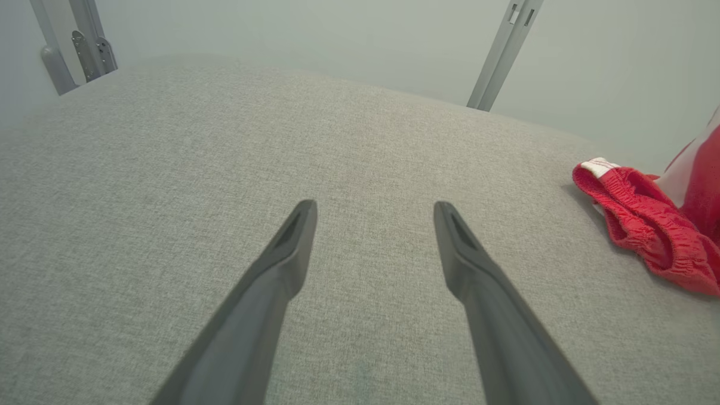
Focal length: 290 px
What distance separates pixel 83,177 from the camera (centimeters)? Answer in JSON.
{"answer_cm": 21.6}
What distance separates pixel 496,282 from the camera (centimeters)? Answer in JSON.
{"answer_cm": 7.1}
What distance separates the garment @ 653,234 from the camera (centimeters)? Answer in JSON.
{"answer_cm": 22.8}
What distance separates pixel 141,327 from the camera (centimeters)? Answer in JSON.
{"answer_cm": 15.8}
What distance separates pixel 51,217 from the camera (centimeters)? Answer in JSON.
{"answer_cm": 18.9}
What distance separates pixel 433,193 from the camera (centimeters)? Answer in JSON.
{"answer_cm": 26.1}
